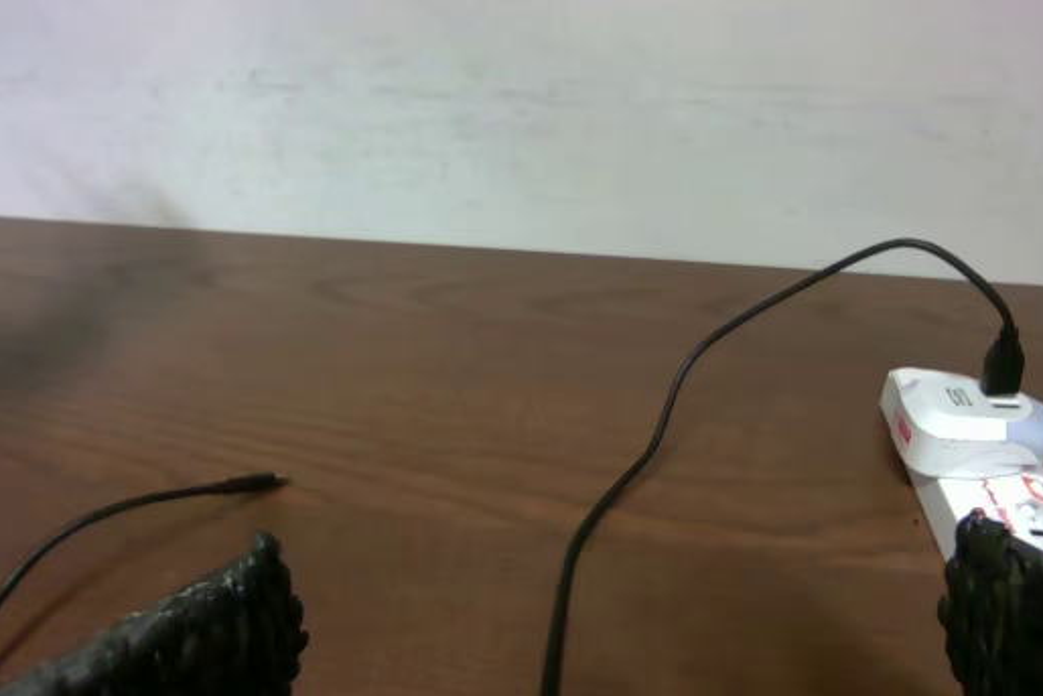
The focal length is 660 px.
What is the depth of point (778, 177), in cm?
56.3
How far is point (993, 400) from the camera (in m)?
0.323
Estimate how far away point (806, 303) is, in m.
0.537
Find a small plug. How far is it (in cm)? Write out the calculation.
Location: (1003, 364)
Edge pixels: (998, 394), (1011, 326)
Size in pixels = √((1011 - 998)² + (394 - 326)²) = 69 px
Real size ≈ 3.5 cm
Depth = focal length × real size / size in pixels = 660 × 3.5 / 69 = 33.5 cm
